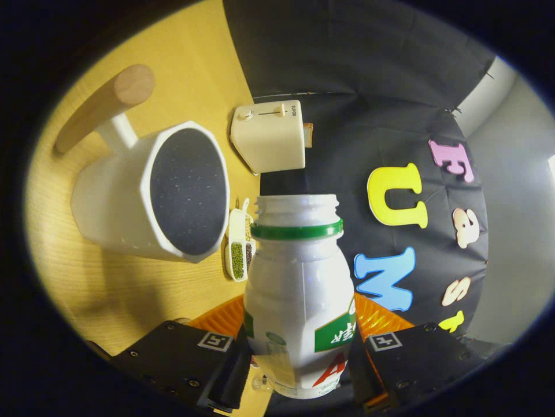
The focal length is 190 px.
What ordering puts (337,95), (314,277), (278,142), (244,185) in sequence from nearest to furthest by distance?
1. (314,277)
2. (278,142)
3. (244,185)
4. (337,95)

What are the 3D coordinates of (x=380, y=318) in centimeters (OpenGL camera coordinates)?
(5.6, -7.3, -7.9)

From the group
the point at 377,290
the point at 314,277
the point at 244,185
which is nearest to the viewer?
the point at 314,277

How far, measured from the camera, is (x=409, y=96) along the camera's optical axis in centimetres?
63.8

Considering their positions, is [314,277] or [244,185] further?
[244,185]

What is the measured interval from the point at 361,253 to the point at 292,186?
39.9 cm

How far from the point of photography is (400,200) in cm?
65.0

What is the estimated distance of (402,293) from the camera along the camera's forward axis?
577 mm

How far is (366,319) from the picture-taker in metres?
0.081

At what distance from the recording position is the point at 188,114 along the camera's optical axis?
23.3 cm

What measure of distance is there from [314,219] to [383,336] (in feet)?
0.236

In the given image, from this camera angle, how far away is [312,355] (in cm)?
6.1

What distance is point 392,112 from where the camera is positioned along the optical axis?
71.3 centimetres

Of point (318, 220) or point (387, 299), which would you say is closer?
point (318, 220)

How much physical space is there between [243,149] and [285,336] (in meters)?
0.412

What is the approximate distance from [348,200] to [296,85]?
65.7 cm

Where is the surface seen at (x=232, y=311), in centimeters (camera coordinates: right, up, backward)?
(-3.1, -7.3, -10.1)

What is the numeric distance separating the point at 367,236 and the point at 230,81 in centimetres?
74.7

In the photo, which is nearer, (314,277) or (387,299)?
(314,277)

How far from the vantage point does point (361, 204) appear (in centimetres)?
67.5

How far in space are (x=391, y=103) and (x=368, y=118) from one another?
0.713 ft

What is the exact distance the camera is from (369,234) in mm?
650

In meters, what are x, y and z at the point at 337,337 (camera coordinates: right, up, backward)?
(0.025, -0.069, -0.065)
